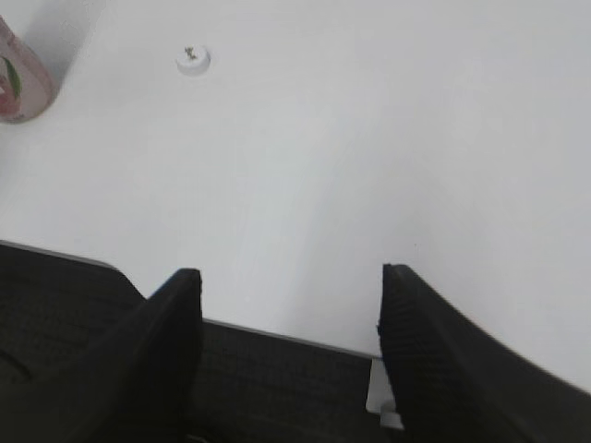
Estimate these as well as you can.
[request] Which is nearer to us in this shot, the spot at pixel (187, 143) or the spot at pixel (535, 391)? Use a full sentence.
[reply] Comparing how far the spot at pixel (187, 143) and the spot at pixel (535, 391) are from the camera, the nearer is the spot at pixel (535, 391).
[request] Which is nearer to us in this shot, the spot at pixel (150, 254) or the cap seen at (192, 60)? Use a full sentence.
[reply] Comparing how far the spot at pixel (150, 254) and the cap seen at (192, 60) are from the camera, the nearer is the spot at pixel (150, 254).
[request] Which is nearer to us in this shot, the spot at pixel (67, 252) or the spot at pixel (463, 317)? Use a full sentence.
[reply] Comparing how far the spot at pixel (67, 252) and the spot at pixel (463, 317) are from the camera, the nearer is the spot at pixel (463, 317).
[request] What depth would a depth sensor at the camera report for the spot at pixel (549, 245)? Use a full sentence.
[reply] The estimated depth of the spot at pixel (549, 245) from the camera is 35.1 cm.
[request] Compute the norm of the vector from the cap seen at (192, 60) to the spot at pixel (150, 254). Use a full sentence.
[reply] The 3D distance between the cap seen at (192, 60) and the spot at pixel (150, 254) comes to 18.0 cm.
[request] quick q: the spot at pixel (51, 123) under 24 cm from the cam? Reply YES or NO.
[reply] NO
[request] What's the length of the vector from the spot at pixel (187, 143) to the spot at pixel (535, 391)? Use a full sentence.
[reply] As the crow flies, the spot at pixel (187, 143) to the spot at pixel (535, 391) is 35.6 cm.
